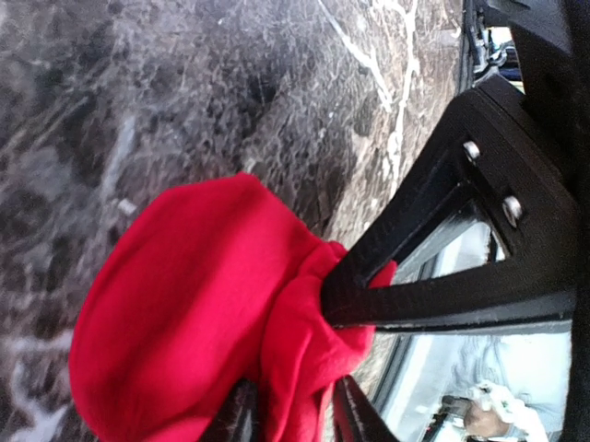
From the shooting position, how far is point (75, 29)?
44 millimetres

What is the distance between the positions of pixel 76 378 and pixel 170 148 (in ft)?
0.182

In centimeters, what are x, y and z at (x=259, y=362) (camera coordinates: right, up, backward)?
(-0.8, -4.0, -8.4)

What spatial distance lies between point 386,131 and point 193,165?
0.350 ft

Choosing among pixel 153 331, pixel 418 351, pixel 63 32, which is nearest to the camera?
pixel 63 32

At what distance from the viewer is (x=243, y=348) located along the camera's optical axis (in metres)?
0.081

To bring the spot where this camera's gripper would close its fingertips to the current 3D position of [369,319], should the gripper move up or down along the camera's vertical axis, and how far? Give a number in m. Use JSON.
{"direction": "up", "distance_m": 0.026}

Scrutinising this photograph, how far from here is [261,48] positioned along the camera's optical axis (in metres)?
0.080

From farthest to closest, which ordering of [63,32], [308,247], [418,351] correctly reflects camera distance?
[418,351], [308,247], [63,32]

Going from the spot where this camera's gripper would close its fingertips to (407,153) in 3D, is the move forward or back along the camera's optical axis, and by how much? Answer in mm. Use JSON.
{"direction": "forward", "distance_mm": 78}

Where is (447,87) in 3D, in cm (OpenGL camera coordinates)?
(13.6, 11.6, -23.0)

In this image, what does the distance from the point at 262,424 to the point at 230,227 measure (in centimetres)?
5.7

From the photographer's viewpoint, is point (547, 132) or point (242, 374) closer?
point (547, 132)

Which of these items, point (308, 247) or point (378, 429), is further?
point (308, 247)

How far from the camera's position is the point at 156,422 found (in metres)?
0.062

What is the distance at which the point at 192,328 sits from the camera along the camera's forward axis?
2.72 inches

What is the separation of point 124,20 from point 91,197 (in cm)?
3.8

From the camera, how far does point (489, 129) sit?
0.066 meters

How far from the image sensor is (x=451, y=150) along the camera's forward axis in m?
0.076

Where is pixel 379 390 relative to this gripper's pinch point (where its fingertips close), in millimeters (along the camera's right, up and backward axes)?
(66, -73, -114)

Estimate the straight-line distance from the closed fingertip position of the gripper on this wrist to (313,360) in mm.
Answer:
19

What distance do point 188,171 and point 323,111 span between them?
0.184 feet

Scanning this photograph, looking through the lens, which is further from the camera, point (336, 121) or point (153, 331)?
point (336, 121)

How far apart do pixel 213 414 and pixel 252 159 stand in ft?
0.231

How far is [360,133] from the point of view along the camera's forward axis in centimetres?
12.6

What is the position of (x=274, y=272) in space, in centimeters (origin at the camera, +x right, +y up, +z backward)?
(-0.4, -1.4, -8.9)

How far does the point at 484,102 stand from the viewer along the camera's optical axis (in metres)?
0.069
